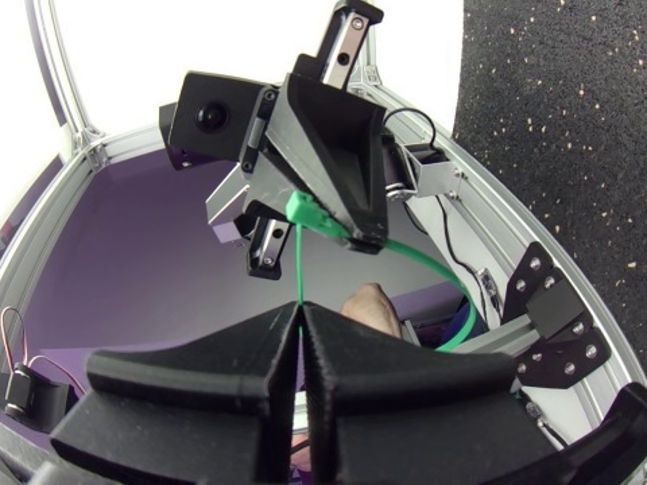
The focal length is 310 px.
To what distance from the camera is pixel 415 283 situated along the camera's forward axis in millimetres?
1562

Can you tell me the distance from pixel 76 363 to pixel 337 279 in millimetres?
1583

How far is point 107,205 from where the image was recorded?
1803mm

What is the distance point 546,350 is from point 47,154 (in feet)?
3.072

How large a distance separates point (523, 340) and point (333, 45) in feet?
0.908

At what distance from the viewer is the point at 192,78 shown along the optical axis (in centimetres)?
13.3

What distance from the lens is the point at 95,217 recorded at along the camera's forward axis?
1.725 m

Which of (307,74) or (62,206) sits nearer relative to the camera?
(307,74)

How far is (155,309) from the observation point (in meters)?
1.402

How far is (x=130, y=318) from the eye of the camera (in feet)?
4.453

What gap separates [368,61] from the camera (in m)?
0.645

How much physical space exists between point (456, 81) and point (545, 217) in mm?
245

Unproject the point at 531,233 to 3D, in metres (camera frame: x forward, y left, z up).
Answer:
(0.285, -0.233, 0.007)

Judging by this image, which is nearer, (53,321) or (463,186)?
(463,186)

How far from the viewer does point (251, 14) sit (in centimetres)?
53.7

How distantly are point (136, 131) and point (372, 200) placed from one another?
0.756 meters

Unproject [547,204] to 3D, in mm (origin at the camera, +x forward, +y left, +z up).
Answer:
(273, -252, 39)

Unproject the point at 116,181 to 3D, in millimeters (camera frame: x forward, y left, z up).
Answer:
(1981, 1624, 469)

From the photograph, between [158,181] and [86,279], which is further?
[158,181]

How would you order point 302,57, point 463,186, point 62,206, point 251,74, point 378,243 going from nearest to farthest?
point 378,243 → point 302,57 → point 463,186 → point 62,206 → point 251,74

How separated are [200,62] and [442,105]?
1.785 feet

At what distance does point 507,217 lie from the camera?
32.4cm

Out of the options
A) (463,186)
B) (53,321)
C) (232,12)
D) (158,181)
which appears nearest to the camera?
(463,186)
